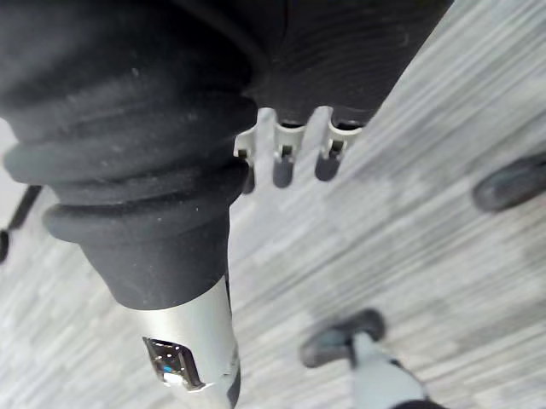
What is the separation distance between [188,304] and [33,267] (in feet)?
4.075

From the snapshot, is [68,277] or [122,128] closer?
[122,128]

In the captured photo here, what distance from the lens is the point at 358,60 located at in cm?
10.5

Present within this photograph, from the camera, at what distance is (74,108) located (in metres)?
0.061

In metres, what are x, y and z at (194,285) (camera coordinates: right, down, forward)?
(-0.027, 0.027, 0.098)

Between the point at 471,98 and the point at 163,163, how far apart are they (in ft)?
1.806

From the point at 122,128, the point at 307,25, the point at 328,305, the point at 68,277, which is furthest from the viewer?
the point at 68,277

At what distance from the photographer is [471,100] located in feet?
1.404

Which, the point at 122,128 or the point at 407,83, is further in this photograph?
the point at 407,83

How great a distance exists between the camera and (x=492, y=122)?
421mm

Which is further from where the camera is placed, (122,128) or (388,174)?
(388,174)

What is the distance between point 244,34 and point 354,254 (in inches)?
19.74

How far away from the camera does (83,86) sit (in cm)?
5.8

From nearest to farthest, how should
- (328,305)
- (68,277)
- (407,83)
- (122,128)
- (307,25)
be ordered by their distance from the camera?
(122,128), (307,25), (407,83), (328,305), (68,277)

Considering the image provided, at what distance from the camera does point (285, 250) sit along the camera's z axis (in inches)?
22.83

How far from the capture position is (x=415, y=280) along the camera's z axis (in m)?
0.493

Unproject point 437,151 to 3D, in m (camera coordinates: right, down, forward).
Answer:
(0.303, -0.112, 0.456)

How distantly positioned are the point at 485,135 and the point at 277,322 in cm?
54.5

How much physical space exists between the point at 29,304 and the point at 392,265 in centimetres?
133.6

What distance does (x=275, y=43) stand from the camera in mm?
81

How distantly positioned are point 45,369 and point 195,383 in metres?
1.360

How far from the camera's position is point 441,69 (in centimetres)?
43.9

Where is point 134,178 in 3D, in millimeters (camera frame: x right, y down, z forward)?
(-34, -9, 66)
